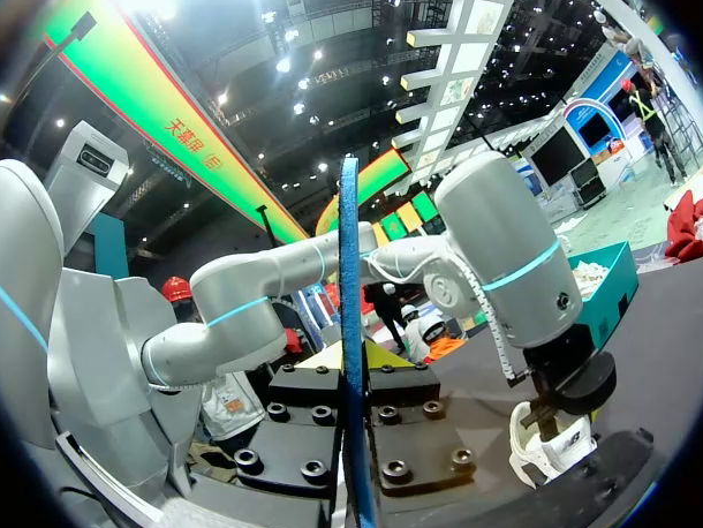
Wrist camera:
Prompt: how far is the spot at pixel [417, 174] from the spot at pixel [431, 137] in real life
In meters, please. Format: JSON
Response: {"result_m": 1.509}

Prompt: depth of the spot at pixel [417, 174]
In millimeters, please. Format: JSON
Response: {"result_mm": 8325}

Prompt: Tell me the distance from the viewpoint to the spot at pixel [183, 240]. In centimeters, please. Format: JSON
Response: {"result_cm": 684.3}

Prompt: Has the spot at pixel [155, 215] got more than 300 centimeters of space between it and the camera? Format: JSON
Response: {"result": true}

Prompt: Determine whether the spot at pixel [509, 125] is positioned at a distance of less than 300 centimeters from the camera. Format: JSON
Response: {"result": false}

